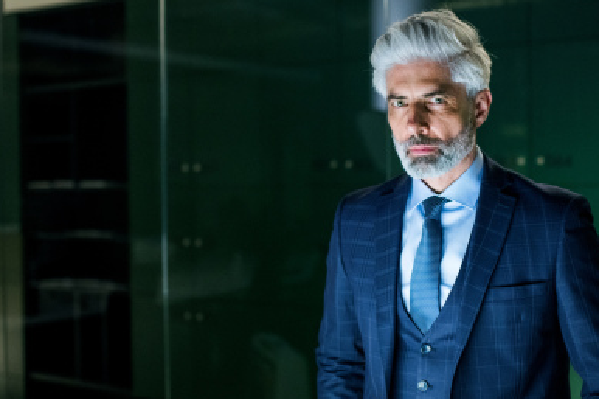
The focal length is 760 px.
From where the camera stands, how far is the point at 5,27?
396cm

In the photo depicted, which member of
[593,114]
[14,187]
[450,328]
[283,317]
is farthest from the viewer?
[14,187]

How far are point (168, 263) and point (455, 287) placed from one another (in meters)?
2.37

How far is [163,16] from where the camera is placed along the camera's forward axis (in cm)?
360

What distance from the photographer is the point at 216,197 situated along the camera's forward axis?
11.6ft

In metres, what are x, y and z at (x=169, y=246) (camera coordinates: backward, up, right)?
(-3.65, -0.22, -0.62)

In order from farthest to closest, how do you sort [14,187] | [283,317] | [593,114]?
[14,187], [283,317], [593,114]

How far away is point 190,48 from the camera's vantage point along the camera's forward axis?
355 cm

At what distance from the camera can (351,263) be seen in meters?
1.69

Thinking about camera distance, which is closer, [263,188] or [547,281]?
[547,281]

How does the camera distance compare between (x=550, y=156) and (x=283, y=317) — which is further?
(x=283, y=317)

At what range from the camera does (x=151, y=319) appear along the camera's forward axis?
3.77 m

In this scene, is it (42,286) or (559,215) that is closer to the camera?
(559,215)

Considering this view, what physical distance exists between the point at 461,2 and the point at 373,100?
1.72ft

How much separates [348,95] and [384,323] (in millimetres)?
1721

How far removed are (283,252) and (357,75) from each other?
835 millimetres

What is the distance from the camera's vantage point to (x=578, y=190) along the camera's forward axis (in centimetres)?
257

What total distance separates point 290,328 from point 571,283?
2.01 m

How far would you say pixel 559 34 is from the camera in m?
2.59

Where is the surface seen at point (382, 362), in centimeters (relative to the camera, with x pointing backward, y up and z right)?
(-153, -33, 17)

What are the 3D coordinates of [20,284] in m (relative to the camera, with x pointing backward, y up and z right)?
(-4.03, -0.45, -1.45)

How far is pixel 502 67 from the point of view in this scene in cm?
267

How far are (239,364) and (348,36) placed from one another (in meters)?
1.55
